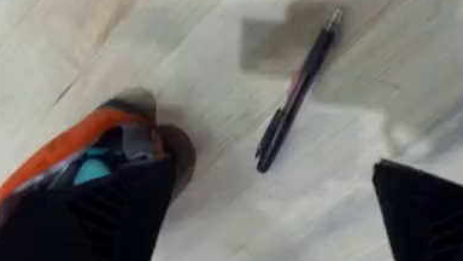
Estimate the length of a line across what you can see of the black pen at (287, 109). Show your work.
Physical size ≈ 14.1 cm
Endpoints: (257, 169), (339, 9)
Size in the image = √((339 - 257)² + (169 - 9)²) = 180 px
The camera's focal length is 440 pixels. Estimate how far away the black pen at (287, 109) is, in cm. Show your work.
Distance = focal length × physical size / size in the image = 440 × 14.1 / 180 = 34.5 cm
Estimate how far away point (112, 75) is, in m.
0.37
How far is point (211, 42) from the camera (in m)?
0.34
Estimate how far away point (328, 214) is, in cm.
37.9
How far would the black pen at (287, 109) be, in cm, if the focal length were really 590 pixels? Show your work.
Distance = focal length × physical size / size in the image = 590 × 14.1 / 180 = 46.2 cm
